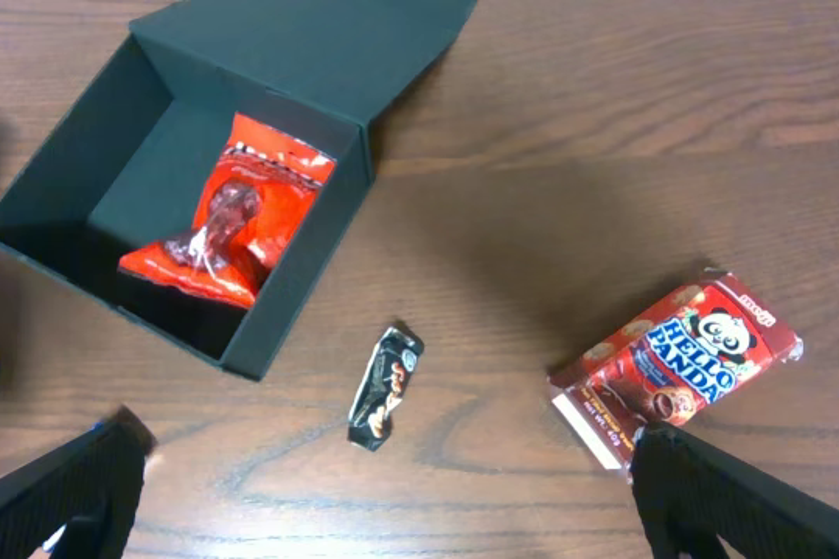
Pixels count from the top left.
- How far forward along the gripper's pointing direction does the dark wrapper at (398, 350) sit relative to the gripper's fingertips? No need to be exact.
- Around 22 cm
